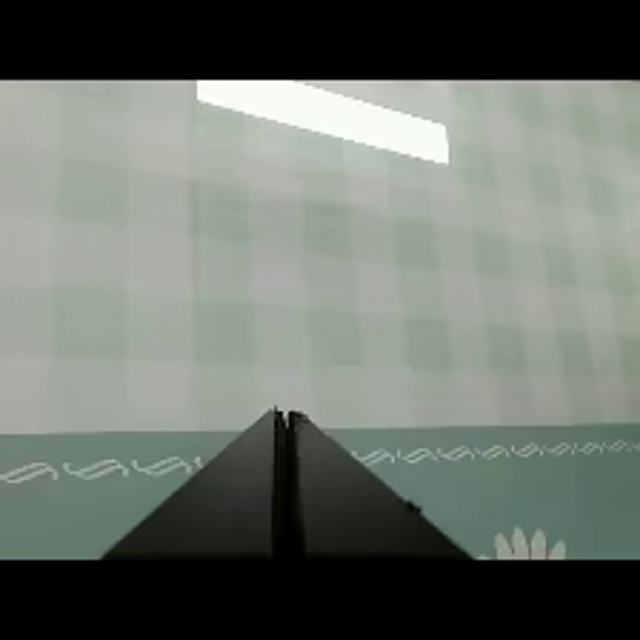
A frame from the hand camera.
Which lies at the greater depth: the point at (304, 221) or the point at (55, 298)? -> The point at (304, 221).
Any idea how far the point at (304, 221) is from the point at (190, 335)? Round it. Write numbers in words. -> Five inches.
What's the depth of the point at (275, 321) in this frame? Round it. Write numbers in words. -> Seventeen inches.
From where this photo was taken, how far away is the point at (218, 241)? Round it. Write numbers in words. -> Sixteen inches.
What depth does the camera see the point at (190, 335) at? Round it. Write numbers in words. -> Fifteen inches.
the point at (384, 184) further from lens than the point at (124, 350) -> Yes.
Distance of the point at (55, 298) relative to the point at (384, 184)? Round it. Write numbers in words. -> Ten inches.
How much is the distance from the point at (218, 241) to the point at (124, 350)? Round it. Write numbers in words. -> Four inches.
